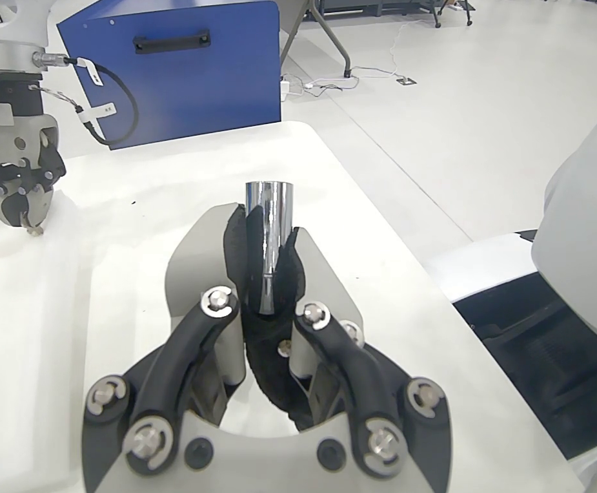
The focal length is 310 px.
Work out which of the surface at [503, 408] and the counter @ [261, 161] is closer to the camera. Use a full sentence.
Of the counter @ [261, 161] and the surface at [503, 408], the one nearer the lens is the surface at [503, 408].
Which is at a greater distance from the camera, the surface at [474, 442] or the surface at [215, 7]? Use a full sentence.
Out of the surface at [474, 442] and the surface at [215, 7], the one further from the camera is the surface at [215, 7].
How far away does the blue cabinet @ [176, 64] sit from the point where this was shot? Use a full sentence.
In this image, the depth of the blue cabinet @ [176, 64] is roughly 22.2 in.
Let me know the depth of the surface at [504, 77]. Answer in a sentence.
The distance between the camera and the surface at [504, 77] comes out to 101.9 in.
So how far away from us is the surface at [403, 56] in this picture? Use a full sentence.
Seen from the camera, the surface at [403, 56] lies at a depth of 113.8 in.
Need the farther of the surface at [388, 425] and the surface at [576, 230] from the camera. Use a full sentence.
For the surface at [388, 425] versus the surface at [576, 230], the deeper object is the surface at [576, 230].
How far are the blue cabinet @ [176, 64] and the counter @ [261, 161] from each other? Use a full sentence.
Between the blue cabinet @ [176, 64] and the counter @ [261, 161], the distance is 10.4 in.
